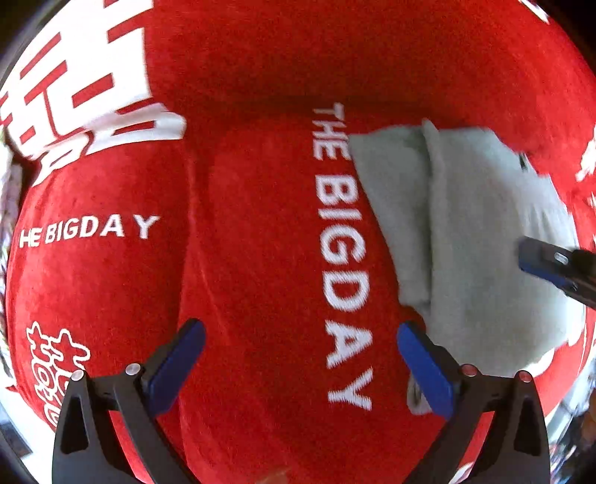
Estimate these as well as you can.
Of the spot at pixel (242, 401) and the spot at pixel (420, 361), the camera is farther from the spot at pixel (242, 401).
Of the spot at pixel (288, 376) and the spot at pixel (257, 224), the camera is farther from the spot at pixel (257, 224).
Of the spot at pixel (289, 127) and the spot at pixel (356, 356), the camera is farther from the spot at pixel (289, 127).
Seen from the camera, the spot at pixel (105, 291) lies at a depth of 18.1 cm.
